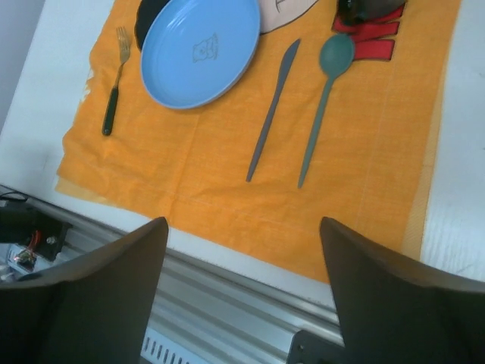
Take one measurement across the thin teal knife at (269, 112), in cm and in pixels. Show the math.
True size ≈ 18.3 cm
Edges: (246, 179), (294, 42)
Apparent size = √((294 - 246)² + (179 - 42)²) = 145 px
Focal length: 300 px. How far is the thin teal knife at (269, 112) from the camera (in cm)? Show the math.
Distance from the camera = focal length · true size / apparent size = 300 · 18.3 / 145 = 37.9 cm
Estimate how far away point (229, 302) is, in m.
0.347
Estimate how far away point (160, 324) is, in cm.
38.3
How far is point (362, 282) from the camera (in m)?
0.091
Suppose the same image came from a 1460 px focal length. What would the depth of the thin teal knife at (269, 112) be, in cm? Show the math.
Distance from the camera = focal length · true size / apparent size = 1460 · 18.3 / 145 = 184.3 cm
